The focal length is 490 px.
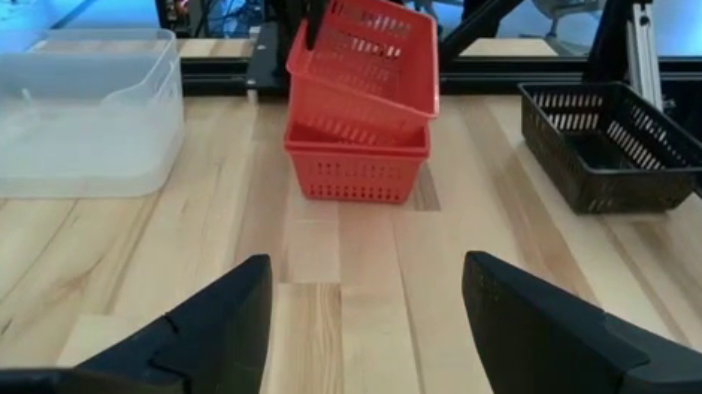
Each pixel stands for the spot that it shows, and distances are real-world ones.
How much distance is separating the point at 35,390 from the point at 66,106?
547mm

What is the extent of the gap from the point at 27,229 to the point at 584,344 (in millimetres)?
423

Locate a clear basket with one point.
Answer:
[50,106]

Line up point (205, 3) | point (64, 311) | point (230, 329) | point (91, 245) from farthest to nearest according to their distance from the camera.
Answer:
point (205, 3) > point (91, 245) > point (64, 311) > point (230, 329)

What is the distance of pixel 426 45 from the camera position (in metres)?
0.42

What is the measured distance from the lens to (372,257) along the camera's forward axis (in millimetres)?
366

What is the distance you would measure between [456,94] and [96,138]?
0.40 meters

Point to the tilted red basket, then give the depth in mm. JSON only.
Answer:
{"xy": [366, 55], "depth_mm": 454}

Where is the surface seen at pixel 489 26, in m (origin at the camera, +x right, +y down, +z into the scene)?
(0.149, -0.186, 0.530)

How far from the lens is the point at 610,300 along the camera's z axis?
13.44 inches

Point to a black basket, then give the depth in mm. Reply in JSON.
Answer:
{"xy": [614, 144], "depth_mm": 493}

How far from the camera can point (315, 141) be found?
379mm

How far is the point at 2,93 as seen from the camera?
47.3cm

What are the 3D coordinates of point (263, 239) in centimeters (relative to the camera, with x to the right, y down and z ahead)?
(-6.9, 3.3, 37.6)

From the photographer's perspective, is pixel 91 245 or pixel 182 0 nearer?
pixel 91 245

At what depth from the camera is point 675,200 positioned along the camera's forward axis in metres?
0.41

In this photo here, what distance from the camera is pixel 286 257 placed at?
36.2 centimetres

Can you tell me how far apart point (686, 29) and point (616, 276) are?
315.6 cm

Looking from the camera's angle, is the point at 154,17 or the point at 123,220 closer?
the point at 123,220

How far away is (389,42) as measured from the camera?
1.455ft
